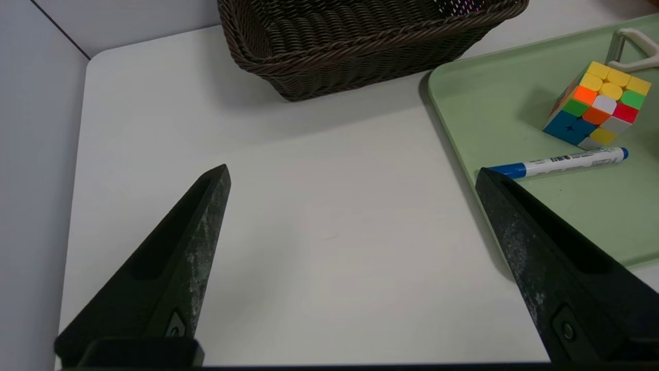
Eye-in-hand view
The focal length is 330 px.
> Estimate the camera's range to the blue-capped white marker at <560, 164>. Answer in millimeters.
Approx. 328 millimeters
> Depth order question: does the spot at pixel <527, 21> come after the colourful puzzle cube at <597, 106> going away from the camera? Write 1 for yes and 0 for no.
1
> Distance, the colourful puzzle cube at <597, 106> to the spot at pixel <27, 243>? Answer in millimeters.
Approx. 562 millimeters
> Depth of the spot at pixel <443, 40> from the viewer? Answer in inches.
Approx. 13.5 inches
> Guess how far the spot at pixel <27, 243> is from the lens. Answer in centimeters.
Approx. 32.2 centimeters
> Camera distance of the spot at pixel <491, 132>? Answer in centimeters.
Approx. 36.7 centimeters
